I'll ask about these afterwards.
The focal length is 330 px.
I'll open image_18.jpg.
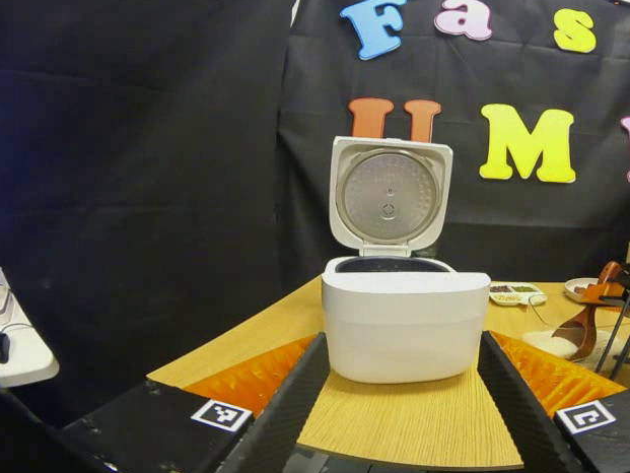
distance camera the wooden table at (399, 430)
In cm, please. I'd say 31.7 cm.
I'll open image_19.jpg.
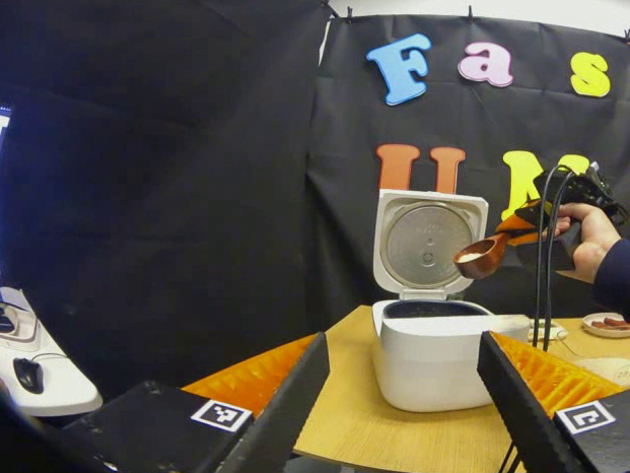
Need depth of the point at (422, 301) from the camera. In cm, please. Estimated at 63.1 cm.
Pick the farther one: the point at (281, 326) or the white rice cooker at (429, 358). The point at (281, 326) is farther.
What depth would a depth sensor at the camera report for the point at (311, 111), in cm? 119.5 cm.
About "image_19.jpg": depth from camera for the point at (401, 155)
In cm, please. Its depth is about 109.9 cm.
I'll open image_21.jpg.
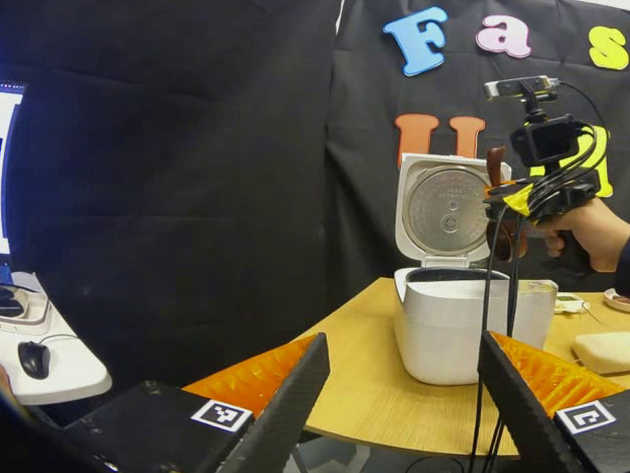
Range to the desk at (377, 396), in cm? About 41.2 cm.
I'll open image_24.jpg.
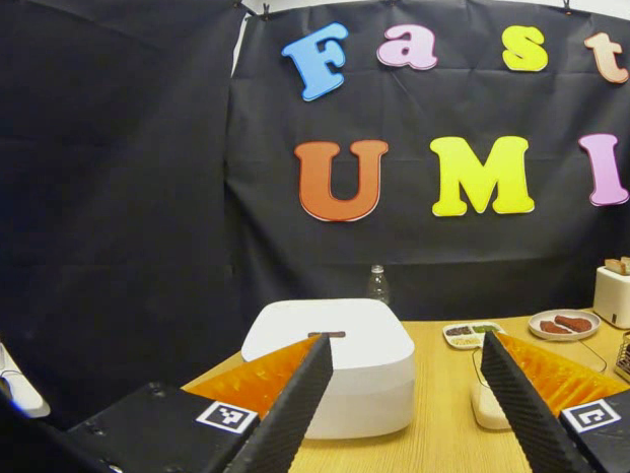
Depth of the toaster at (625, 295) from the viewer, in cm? Estimated at 48.9 cm.
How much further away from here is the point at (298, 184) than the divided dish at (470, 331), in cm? Roughly 35.1 cm.
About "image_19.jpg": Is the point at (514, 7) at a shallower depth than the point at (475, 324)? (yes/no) No
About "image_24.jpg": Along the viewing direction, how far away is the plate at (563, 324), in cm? That's 62.8 cm.
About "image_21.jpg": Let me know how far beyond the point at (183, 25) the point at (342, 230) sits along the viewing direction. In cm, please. That's about 56.7 cm.
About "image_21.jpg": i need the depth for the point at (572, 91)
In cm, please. About 76.3 cm.
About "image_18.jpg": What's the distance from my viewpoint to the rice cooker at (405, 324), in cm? I'd estimate 36.1 cm.
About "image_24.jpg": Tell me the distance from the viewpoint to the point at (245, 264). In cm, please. I'd estimate 118.5 cm.
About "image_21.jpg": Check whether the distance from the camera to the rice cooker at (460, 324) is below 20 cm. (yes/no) No
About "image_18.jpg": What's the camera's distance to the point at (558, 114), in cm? About 77.5 cm from the camera.
